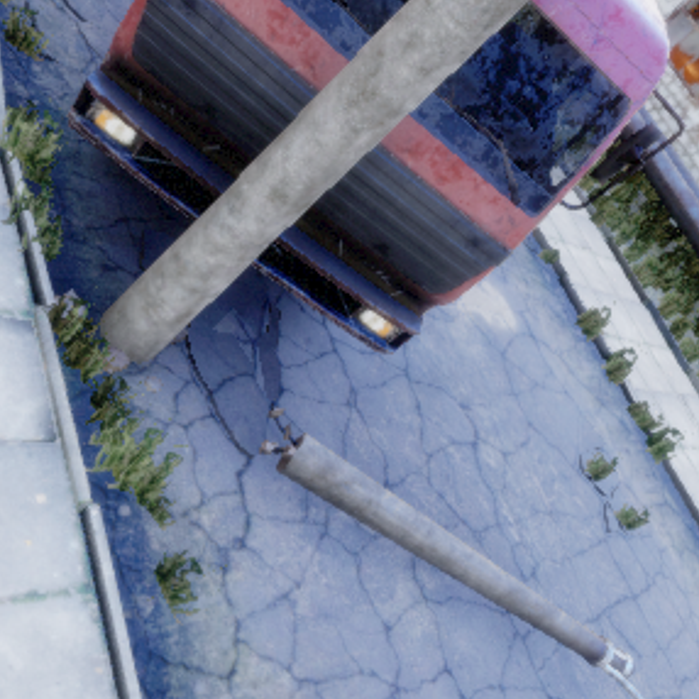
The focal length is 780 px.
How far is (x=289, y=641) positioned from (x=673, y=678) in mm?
5067

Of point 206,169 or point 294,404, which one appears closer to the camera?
point 206,169

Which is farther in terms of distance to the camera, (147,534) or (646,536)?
(646,536)

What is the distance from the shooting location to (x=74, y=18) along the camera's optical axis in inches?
308

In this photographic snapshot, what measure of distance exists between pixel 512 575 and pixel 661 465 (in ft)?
15.7

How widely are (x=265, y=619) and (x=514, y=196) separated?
10.9 ft

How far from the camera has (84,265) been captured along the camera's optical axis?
600 centimetres

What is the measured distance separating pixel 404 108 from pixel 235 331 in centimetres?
308

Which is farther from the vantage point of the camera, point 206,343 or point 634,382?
point 634,382

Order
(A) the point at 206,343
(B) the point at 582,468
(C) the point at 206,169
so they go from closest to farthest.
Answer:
1. (C) the point at 206,169
2. (A) the point at 206,343
3. (B) the point at 582,468

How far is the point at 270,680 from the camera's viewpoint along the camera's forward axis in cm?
499

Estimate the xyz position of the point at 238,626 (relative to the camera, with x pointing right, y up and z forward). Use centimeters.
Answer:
(-75, -185, 506)

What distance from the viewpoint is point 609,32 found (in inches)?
197

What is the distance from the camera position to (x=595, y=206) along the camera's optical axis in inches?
622

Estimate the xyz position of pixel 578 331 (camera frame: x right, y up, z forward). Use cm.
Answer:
(340, 24, 1200)

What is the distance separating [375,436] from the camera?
7.22 metres

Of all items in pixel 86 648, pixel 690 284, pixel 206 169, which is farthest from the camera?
pixel 690 284

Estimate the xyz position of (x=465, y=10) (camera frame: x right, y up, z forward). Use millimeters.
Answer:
(526, 1559, 3755)

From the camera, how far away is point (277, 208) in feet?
15.2

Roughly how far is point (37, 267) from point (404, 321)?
106 inches

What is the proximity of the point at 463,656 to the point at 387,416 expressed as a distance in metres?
2.28

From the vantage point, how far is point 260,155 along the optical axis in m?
4.68

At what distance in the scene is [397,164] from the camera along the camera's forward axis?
5.13 m
